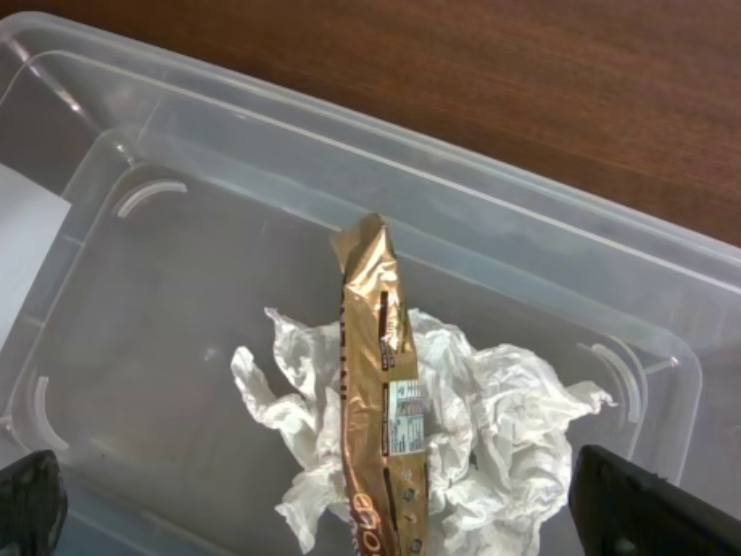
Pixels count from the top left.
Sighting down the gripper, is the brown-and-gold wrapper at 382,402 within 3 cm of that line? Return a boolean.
False
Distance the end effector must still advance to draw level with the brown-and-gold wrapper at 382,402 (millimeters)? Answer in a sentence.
The forward distance from the fingertips along the tool axis to the brown-and-gold wrapper at 382,402 is 99 mm.
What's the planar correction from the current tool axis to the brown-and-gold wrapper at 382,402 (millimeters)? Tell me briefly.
It's 25 mm right and 60 mm down.
